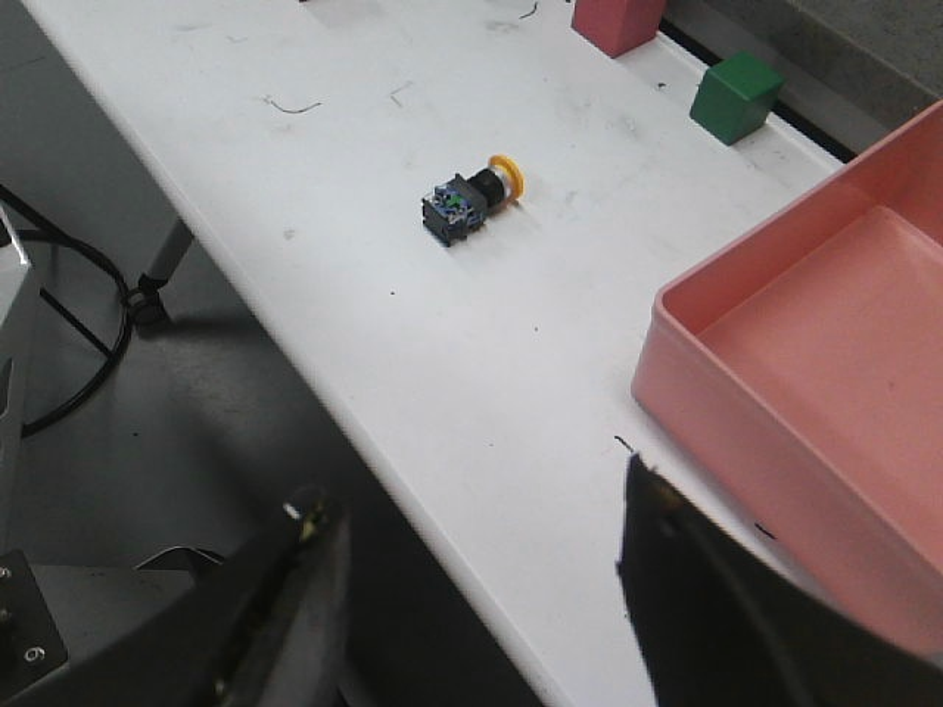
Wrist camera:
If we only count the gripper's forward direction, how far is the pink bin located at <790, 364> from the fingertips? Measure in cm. 36.6 centimeters
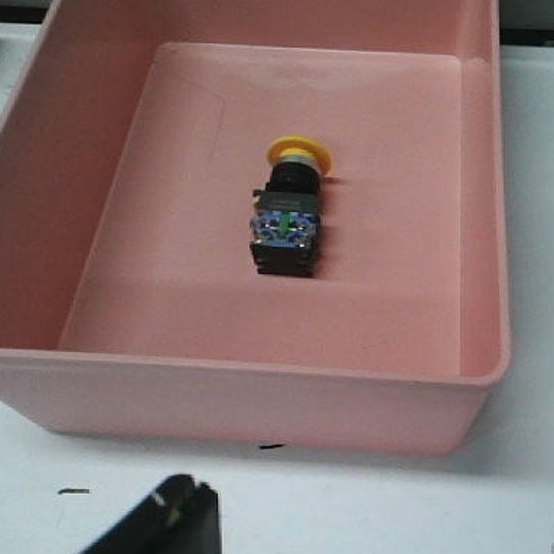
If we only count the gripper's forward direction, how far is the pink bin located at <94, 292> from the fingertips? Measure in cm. 28.2 centimeters
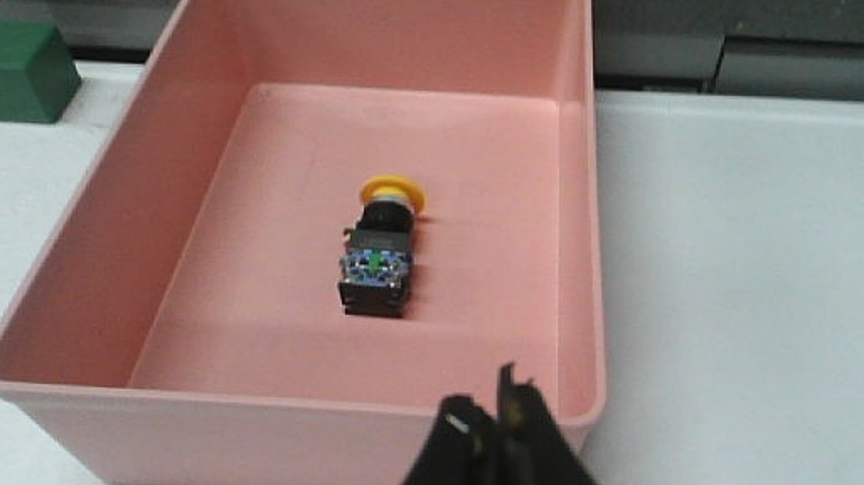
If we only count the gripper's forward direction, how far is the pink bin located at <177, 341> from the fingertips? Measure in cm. 28.9 centimeters
